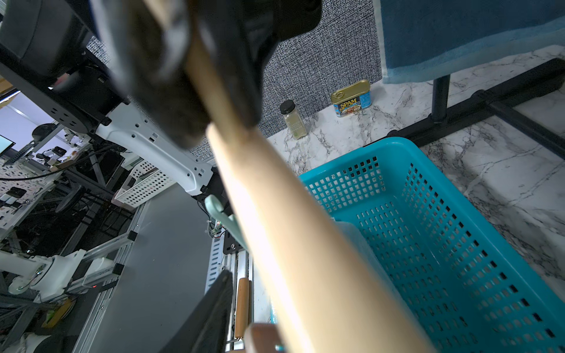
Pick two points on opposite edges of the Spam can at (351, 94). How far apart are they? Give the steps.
True size ≈ 6.6 cm
Endpoints: (348, 86), (357, 110)
Size in pixels = √((357 - 348)² + (110 - 86)²) = 26 px
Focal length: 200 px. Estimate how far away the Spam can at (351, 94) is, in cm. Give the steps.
Distance from the camera = focal length · true size / size in pixels = 200 · 6.6 / 26 = 50.8 cm
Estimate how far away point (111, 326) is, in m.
0.529
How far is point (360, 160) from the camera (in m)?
0.335
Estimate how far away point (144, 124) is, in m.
0.363
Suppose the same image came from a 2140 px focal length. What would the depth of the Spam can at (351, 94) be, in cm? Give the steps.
Distance from the camera = focal length · true size / size in pixels = 2140 · 6.6 / 26 = 543.2 cm
